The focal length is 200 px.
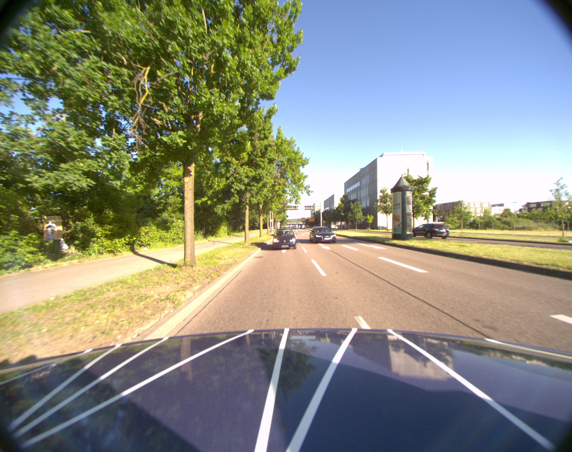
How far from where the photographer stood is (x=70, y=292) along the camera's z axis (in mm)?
4960

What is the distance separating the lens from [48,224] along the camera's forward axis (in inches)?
279

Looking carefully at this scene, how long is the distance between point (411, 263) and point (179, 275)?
8856mm

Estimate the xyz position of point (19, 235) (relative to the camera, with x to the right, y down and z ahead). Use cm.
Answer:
(-879, 25, 661)

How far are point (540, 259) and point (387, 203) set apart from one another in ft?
138

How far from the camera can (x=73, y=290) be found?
5027 mm

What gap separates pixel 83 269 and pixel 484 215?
85.4m

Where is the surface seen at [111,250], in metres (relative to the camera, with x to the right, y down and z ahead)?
(-7.95, 1.01, 9.10)

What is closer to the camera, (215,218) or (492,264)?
(492,264)

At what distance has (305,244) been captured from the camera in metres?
18.4

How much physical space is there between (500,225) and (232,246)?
66.1m

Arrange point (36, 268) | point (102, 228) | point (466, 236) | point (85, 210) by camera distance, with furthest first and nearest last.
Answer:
point (466, 236)
point (102, 228)
point (85, 210)
point (36, 268)

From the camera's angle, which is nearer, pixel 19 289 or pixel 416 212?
pixel 19 289

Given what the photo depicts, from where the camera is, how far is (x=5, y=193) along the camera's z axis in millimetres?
6557

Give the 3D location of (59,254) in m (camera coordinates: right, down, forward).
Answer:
(-8.44, 0.97, 7.44)

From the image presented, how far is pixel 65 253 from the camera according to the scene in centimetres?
766

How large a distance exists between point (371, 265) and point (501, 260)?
4.53 m

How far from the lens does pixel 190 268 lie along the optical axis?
6.64m

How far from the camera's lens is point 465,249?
10.4 metres

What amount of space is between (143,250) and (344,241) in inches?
645

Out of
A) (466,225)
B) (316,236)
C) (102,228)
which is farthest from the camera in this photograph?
(466,225)

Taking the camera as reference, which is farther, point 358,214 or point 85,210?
point 358,214

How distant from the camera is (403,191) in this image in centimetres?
1601
